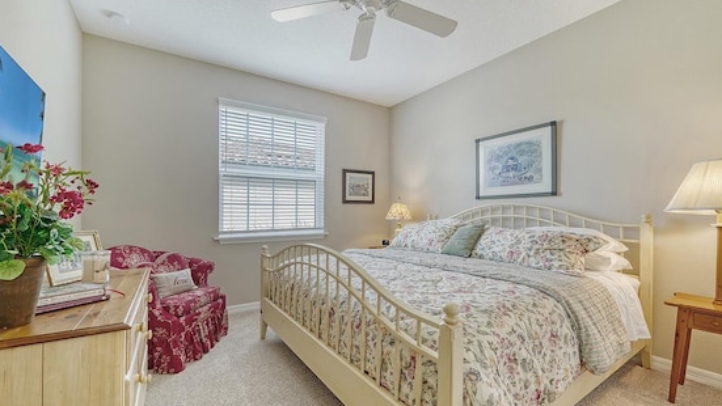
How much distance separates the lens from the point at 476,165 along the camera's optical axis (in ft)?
12.1

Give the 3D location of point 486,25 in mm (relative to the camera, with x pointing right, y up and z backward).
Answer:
(1095, 1549, -2863)

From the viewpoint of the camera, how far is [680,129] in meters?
2.34

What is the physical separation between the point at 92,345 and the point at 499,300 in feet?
5.24

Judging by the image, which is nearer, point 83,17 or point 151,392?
point 151,392

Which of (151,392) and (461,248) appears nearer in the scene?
(151,392)

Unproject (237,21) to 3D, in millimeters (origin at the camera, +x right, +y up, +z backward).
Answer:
(-1062, 1553, -2756)

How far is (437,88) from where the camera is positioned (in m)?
4.23

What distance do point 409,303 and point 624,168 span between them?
7.41 feet

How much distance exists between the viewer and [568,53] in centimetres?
293

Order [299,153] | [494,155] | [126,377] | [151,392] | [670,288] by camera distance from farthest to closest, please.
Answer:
[299,153], [494,155], [670,288], [151,392], [126,377]

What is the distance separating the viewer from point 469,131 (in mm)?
3797

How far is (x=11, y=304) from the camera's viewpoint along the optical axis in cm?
87

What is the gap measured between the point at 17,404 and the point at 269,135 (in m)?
3.40

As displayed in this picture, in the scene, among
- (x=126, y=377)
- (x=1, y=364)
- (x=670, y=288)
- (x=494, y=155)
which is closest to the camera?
(x=1, y=364)

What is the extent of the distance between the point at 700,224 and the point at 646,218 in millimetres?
281

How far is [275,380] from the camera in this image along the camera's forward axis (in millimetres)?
2174

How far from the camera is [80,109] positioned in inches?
111

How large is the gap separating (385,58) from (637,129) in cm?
229

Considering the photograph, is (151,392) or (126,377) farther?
(151,392)

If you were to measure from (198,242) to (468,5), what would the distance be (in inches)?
133

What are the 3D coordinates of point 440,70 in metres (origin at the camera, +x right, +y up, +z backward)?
(0.92, 1.54, -3.76)

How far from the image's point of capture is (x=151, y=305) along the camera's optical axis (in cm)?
232
